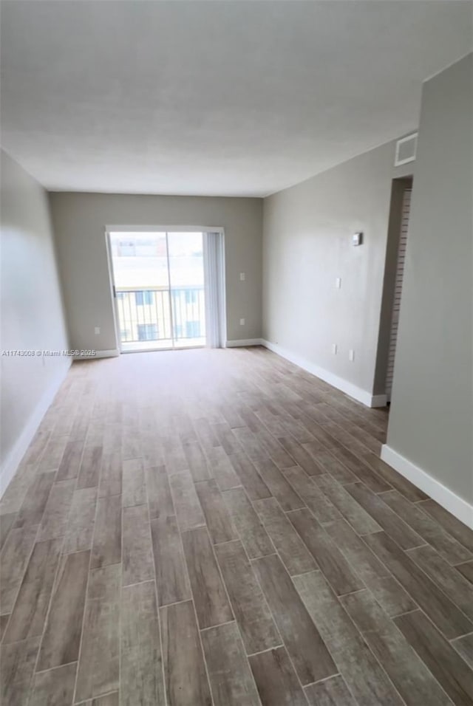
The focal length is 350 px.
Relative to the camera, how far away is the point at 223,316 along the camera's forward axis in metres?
6.06

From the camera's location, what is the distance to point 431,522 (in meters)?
2.02

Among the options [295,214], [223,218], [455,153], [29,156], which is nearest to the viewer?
[455,153]

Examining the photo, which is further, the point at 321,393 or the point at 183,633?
the point at 321,393

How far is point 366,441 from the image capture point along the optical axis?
2.94 metres

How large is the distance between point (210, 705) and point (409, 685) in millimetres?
717

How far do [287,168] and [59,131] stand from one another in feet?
7.51

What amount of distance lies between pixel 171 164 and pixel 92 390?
2682 mm

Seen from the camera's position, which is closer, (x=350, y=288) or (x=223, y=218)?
(x=350, y=288)

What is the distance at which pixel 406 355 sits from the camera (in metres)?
2.32

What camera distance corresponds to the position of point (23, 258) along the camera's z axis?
132 inches

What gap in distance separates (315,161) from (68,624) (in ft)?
13.5

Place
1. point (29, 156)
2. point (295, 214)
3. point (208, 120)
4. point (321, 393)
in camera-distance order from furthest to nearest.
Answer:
point (295, 214) → point (321, 393) → point (29, 156) → point (208, 120)

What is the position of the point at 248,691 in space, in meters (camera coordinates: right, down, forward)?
(0.04, 1.22, 1.25)

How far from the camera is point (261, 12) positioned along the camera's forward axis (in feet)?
4.58

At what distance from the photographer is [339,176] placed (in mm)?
3781

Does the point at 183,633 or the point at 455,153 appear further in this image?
the point at 455,153

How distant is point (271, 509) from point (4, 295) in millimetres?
2559

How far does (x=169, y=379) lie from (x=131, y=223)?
8.44 ft

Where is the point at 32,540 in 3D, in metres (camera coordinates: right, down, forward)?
(-1.14, 1.05, 1.94)

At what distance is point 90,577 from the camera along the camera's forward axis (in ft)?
5.61

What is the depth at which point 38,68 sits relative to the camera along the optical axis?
69.8 inches

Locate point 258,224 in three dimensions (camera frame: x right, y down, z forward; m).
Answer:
(0.37, -2.16, 5.88)
